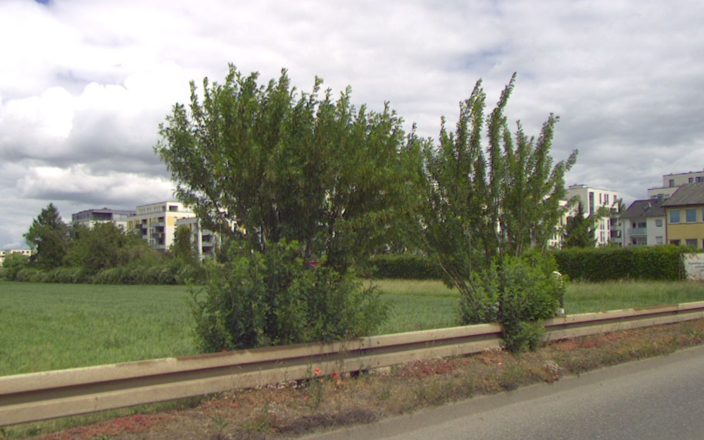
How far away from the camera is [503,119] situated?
8.99 meters

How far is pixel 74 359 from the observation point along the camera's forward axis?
48.9 ft

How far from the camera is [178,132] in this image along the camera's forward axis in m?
5.77

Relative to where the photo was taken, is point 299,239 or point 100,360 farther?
point 100,360

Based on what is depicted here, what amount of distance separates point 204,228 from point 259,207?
115 cm

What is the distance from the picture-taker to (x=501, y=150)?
1003 centimetres

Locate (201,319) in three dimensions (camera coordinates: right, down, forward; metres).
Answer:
(-1.37, 0.87, 5.58)

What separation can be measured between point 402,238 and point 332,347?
715cm

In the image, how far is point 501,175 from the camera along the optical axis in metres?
9.21

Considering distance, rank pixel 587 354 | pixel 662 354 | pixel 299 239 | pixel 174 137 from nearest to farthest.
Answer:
pixel 174 137 < pixel 299 239 < pixel 587 354 < pixel 662 354

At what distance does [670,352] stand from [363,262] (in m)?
5.26

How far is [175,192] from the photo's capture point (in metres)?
5.88

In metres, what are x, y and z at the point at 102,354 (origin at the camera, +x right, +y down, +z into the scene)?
(-6.29, 3.28, 15.07)

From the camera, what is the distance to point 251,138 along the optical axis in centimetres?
561

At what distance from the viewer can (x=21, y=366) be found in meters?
14.0

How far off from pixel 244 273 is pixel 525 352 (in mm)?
3696

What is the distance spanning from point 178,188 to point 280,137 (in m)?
1.09

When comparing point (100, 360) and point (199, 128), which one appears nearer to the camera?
point (199, 128)

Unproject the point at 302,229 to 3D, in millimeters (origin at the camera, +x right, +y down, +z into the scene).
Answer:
(-477, 83, 6009)

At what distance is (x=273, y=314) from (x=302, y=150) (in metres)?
1.50

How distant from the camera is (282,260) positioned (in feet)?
18.2

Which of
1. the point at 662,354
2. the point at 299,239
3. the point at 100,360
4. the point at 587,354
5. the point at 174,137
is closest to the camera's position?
the point at 174,137

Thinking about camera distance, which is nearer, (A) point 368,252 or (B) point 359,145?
(B) point 359,145
